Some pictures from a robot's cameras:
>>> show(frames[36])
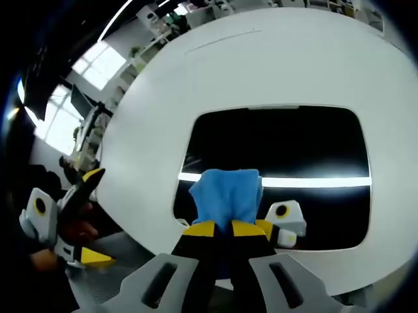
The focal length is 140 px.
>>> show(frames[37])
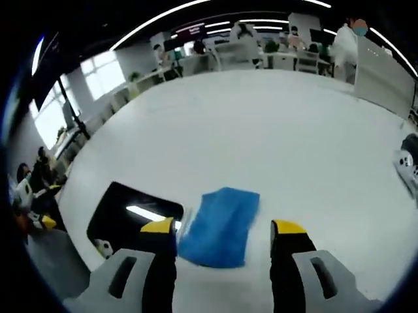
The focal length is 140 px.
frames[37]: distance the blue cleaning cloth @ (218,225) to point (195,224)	3.4 cm.
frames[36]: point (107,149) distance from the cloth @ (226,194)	51.8 cm.
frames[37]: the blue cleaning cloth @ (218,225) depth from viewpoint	14.6 cm.
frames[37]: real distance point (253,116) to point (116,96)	476.3 cm.
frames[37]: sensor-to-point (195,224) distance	16.0 cm.
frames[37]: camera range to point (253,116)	33.8 cm.
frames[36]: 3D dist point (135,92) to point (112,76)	460.8 cm.
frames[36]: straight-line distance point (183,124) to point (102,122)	112.4 cm.
